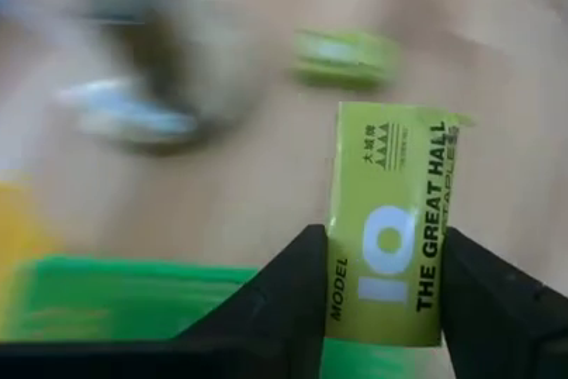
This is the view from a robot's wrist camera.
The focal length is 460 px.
Q: How far should the end effector advance along its axis to be level with the green basket located at <127, 312>?
(A) 7.4 cm
(B) 15.4 cm
(C) 31.9 cm
(D) 3.6 cm
A: A
Q: How far is the small green printed box located at <395, 227> from where the fingertips are?
A: 1.6 cm.
Q: How far left or right of the fingertips is the green basket located at <127, 312>?
(A) 10.7 cm to the right
(B) 10.7 cm to the left
A: B
